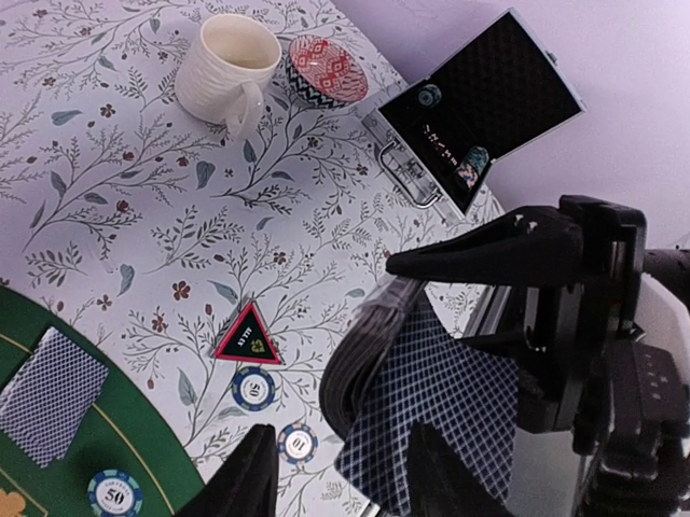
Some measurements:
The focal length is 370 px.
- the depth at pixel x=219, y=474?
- 6.5 cm
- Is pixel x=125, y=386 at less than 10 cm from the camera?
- no
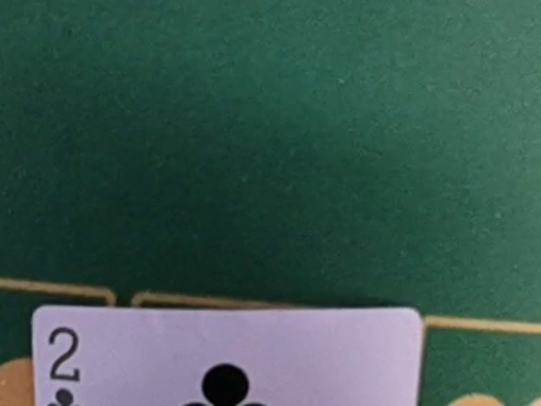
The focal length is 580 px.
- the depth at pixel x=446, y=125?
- 9.1 cm
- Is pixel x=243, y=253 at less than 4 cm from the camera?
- no
